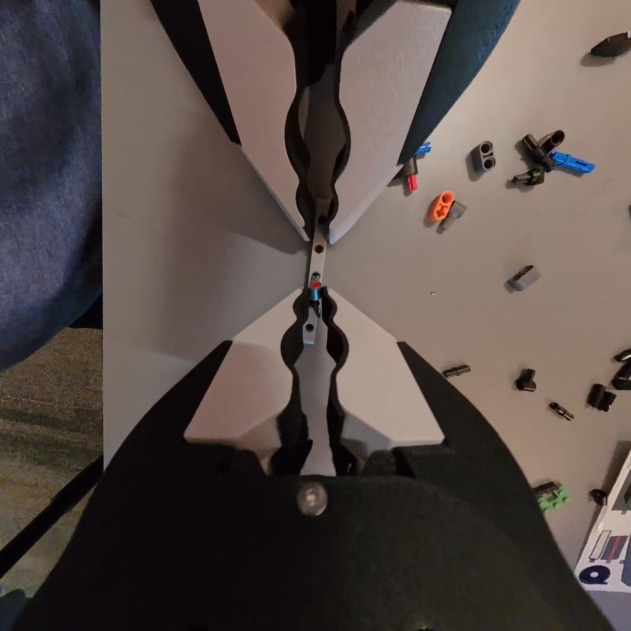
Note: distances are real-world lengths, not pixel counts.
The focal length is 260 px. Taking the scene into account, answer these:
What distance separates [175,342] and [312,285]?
0.103 metres

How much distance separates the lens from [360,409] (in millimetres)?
71

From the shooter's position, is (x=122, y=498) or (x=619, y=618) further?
(x=619, y=618)

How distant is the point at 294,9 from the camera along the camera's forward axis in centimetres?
7.6

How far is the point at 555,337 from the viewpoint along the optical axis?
6.84 inches

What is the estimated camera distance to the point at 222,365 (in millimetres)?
83

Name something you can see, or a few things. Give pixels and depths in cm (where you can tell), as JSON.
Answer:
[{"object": "blue collar", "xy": [315, 290]}, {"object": "orange two-hole connector", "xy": [443, 204], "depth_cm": 14.9}, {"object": "pale grey table", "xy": [204, 273], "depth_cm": 16.8}, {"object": "grey beam", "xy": [317, 261], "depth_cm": 15.9}, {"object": "blue pin", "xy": [570, 163], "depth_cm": 14.6}]

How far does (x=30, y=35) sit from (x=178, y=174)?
0.088 meters

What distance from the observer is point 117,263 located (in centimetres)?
16.7

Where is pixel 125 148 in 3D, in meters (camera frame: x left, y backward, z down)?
(0.108, -0.151, -0.095)

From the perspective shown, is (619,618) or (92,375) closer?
(619,618)

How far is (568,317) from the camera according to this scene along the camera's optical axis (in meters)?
0.171

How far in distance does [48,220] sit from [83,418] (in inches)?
50.17

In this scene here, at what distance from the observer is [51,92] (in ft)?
0.470

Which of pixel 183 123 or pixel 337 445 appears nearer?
pixel 183 123

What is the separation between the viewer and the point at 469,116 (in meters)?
0.145

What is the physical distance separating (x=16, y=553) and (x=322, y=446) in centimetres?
46.9

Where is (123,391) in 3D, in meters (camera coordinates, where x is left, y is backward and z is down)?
(0.136, -0.187, 0.054)
